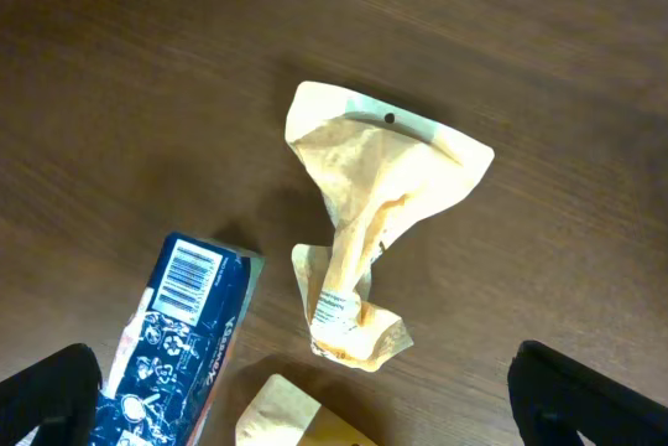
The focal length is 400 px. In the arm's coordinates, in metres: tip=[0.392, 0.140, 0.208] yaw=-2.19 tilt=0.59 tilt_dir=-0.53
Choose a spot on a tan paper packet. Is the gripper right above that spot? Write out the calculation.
Tan paper packet: pixel (393, 166)
Going straight down, the gripper lands at: (328, 313)
Offset right in the picture ≈ 0.043 m
Offset up in the picture ≈ 0.095 m
Picture right, in the arm's axes = (cos(yaw), sin(yaw)) = (cos(-2.19), sin(-2.19)) = (-0.580, -0.814)
Picture up, in the arm's axes = (-sin(yaw), cos(yaw)) = (0.814, -0.580)
Move = offset right × picture right + offset up × picture up = 0.043 × (-0.580, -0.814) + 0.095 × (0.814, -0.580) = (0.052, -0.090) m
Target = tip + move = (0.392, 0.140) + (0.052, -0.090) = (0.444, 0.050) m
Length of the move = √(0.052² + (-0.090)²) = 0.104 m
Lined up (within 0.02 m)? 0.104 ≥ 0.02, so no
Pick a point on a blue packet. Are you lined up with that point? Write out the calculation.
Blue packet: pixel (179, 333)
Going straight down, the gripper lands at: (328, 313)
Offset right in the picture ≈ -0.090 m
Offset up in the picture ≈ -0.014 m
Picture right, in the arm's axes = (cos(yaw), sin(yaw)) = (cos(-2.19), sin(-2.19)) = (-0.580, -0.814)
Picture up, in the arm's axes = (-sin(yaw), cos(yaw)) = (0.814, -0.580)
Move = offset right × picture right + offset up × picture up = -0.090 × (-0.580, -0.814) + (-0.014) × (0.814, -0.580) = (0.041, 0.081) m
Target = tip + move = (0.392, 0.140) + (0.041, 0.081) = (0.433, 0.221) m
Length of the move = √(0.041² + 0.081²) = 0.091 m
Lined up (within 0.02 m)? 0.091 ≥ 0.02, so no
